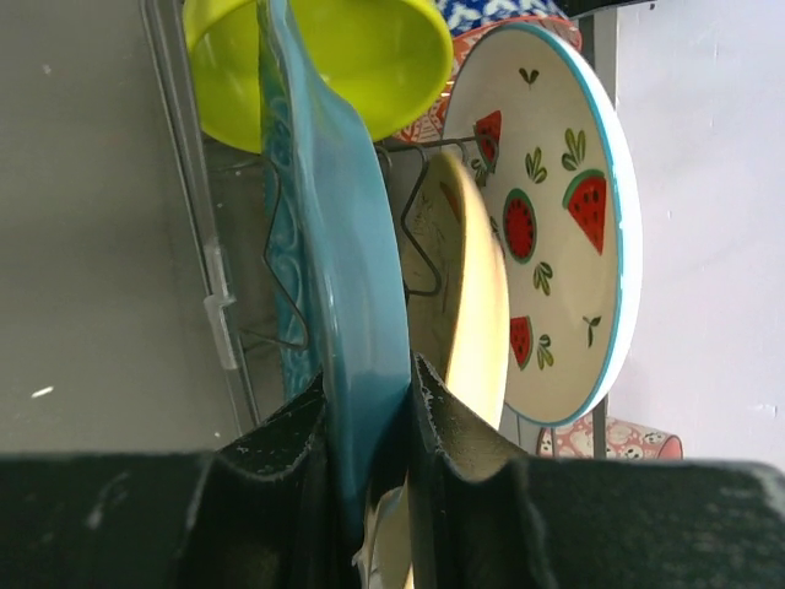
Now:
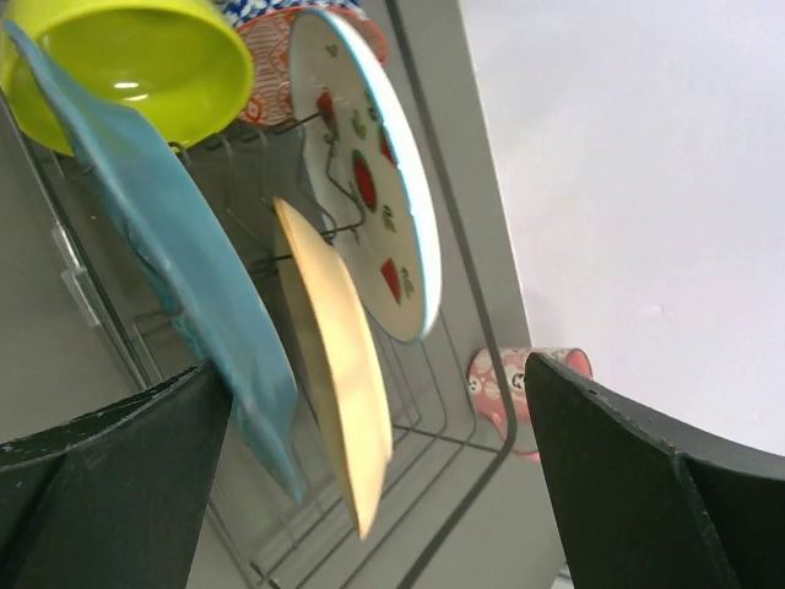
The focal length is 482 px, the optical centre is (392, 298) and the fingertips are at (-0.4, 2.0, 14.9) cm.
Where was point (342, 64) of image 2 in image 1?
[541, 94]
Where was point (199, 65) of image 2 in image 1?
[386, 57]
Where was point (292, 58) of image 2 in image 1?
[463, 73]
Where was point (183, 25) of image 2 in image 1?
[386, 7]
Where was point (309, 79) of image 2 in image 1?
[480, 97]
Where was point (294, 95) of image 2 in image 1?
[450, 110]
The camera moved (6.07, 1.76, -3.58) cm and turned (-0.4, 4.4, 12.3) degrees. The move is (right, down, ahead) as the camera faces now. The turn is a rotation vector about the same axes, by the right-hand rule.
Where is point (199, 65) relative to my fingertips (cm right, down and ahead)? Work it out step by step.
Match in image 1: (386, 57)
Lens distortion: small
Without the rotation = (386, 57) rotated by (0.4, -4.4, -12.3) degrees = (297, 62)
Shift in x = 297 - 199 = 98 px
Pixels from centre = 297 - 392 = -95 px
Depth = (focal length · move right - pixels from centre · move ahead) / shift = (482 · 6.07 - (-95) · (-3.58)) / 98 = (2925.74 - 340.1) / 98 = 2585.64 / 98 = 26.4 cm
Right of the camera ≈ -10.7 cm
Down from the camera ≈ -12.9 cm
Offset = (right, down, depth) - fingertips = (-10.7, -12.9, 26.4) - (-0.4, 2.0, 14.9) = (-10.3, -14.9, 11.5) cm
Would closing now pinch that exact spot? no
